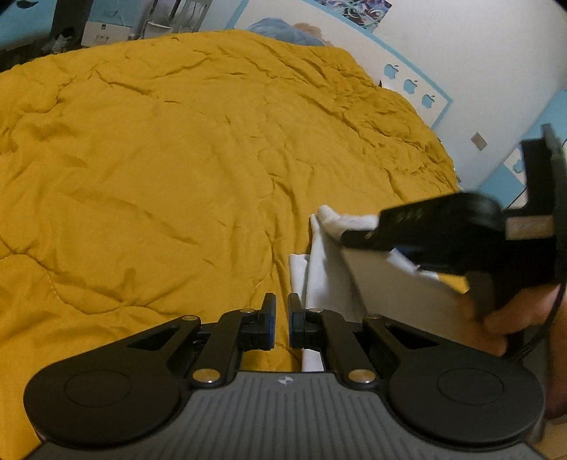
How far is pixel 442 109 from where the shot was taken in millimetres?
1457

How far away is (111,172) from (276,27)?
1.27 m

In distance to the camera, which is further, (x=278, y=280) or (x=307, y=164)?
(x=307, y=164)

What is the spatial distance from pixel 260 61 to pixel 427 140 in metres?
0.92

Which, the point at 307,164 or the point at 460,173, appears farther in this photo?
the point at 460,173

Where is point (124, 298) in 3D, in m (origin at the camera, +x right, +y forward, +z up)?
(-0.112, 0.159, -0.045)

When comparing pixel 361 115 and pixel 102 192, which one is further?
pixel 361 115

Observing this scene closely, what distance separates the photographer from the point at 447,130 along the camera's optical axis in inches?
62.61

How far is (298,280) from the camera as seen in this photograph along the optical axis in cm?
24.6

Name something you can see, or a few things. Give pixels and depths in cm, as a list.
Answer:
- quilt (177, 159): 27.5 cm
- blue pillow (283, 29): 102.5 cm

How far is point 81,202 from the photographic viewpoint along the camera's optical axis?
17.9 cm

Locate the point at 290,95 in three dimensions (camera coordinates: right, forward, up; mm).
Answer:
(24, 715, 420)

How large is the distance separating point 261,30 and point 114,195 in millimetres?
1222

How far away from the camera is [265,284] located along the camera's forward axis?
9.22 inches

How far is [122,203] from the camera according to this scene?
0.663 ft

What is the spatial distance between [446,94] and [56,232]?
209.2cm

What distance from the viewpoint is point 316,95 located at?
86.6cm

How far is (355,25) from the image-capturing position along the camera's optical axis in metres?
1.24
